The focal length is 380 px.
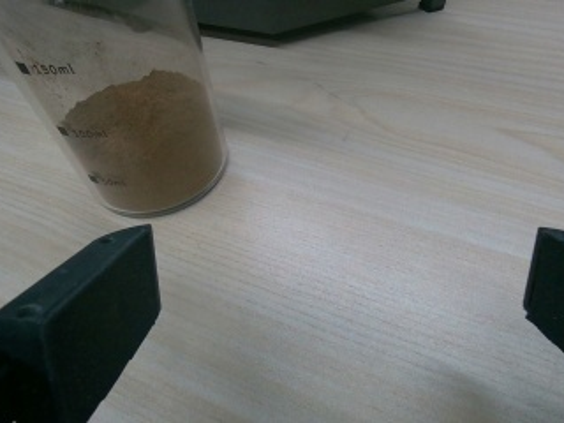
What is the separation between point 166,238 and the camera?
0.594 feet

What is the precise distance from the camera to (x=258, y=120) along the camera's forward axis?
0.23 metres

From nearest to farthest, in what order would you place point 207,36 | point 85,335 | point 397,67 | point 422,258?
point 85,335 → point 422,258 → point 397,67 → point 207,36

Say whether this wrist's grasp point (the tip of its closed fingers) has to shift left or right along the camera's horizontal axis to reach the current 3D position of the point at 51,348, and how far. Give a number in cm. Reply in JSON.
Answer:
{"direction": "left", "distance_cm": 4.9}

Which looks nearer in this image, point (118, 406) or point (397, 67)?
point (118, 406)

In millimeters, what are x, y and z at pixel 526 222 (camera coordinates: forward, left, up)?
(170, -113, -5)

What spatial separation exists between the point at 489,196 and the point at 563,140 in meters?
0.07

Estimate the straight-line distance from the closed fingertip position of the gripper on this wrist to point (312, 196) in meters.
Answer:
0.08

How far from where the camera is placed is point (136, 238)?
0.08 metres

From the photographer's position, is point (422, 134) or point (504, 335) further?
point (422, 134)

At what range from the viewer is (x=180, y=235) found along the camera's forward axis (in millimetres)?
181

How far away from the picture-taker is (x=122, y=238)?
0.268 feet

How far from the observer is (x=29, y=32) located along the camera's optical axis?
126 millimetres

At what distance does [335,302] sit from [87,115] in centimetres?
12.0

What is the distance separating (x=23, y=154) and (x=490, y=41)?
324 mm

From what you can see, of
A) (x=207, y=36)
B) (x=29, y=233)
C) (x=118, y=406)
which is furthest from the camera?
(x=207, y=36)

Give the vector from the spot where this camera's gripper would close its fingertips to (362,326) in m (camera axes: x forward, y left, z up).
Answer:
(0.033, -0.015, -0.038)

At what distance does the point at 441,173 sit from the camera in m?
0.19

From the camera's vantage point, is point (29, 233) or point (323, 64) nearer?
point (29, 233)

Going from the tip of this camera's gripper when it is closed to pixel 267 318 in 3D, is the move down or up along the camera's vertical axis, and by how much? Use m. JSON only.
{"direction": "down", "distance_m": 0.035}

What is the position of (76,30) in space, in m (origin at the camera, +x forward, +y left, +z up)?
(0.127, 0.066, 0.058)

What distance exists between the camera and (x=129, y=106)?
15.0 cm

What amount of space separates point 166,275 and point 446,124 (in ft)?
0.57

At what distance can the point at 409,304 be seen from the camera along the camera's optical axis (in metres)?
0.15

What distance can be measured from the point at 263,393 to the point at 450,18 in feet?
1.04

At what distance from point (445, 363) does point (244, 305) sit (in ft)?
0.26

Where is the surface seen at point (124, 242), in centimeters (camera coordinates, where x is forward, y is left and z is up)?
(8.0, 3.2, -0.6)
